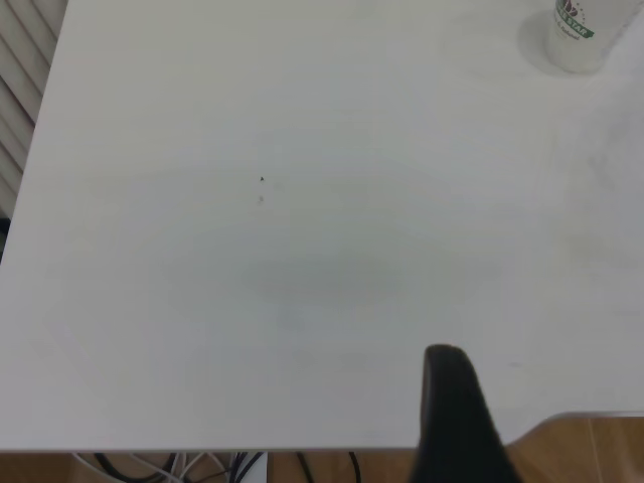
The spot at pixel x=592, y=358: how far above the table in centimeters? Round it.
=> 0 centimeters
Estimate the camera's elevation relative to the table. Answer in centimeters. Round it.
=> 49 centimeters
